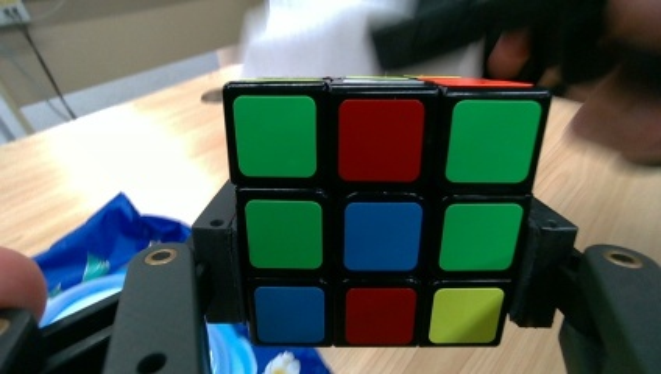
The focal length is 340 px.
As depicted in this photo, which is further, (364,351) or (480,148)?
(364,351)

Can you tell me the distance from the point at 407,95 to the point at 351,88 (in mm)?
10

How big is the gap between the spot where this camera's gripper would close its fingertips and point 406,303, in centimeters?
4.4

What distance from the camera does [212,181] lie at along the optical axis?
0.304 meters

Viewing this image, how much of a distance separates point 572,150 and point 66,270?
0.418m

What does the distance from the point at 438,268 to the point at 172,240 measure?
0.619ft

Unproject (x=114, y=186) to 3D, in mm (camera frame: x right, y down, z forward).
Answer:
(-195, -1, 305)

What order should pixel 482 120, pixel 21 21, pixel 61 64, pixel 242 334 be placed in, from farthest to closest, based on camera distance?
pixel 61 64, pixel 21 21, pixel 242 334, pixel 482 120

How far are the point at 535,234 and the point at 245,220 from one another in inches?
2.29

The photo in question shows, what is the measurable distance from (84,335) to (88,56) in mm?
1635

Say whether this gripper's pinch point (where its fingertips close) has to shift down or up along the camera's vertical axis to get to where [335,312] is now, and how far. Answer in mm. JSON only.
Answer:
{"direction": "down", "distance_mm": 27}

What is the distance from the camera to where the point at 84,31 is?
1.276m

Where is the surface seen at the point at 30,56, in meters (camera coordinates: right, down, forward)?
(-1.062, -0.461, 1.192)

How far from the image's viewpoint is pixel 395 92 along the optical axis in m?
0.060

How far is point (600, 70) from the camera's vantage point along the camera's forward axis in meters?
0.122

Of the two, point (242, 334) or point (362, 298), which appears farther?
point (242, 334)

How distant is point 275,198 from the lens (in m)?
0.068

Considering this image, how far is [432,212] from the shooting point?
68mm

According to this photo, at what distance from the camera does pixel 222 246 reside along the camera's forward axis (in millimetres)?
70

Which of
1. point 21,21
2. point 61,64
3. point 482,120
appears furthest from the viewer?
point 61,64

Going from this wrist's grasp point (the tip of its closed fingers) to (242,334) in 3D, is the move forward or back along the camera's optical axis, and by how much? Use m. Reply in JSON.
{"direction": "forward", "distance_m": 0.062}

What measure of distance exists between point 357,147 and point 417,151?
1.1 cm

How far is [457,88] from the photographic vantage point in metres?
0.060

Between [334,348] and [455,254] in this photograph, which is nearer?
[455,254]

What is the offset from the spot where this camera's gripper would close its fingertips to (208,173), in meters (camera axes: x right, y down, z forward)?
(-0.123, -0.014, 0.203)

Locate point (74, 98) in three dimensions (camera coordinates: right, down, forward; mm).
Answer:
(-1031, -355, 1352)

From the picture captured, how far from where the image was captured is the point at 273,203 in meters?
0.068
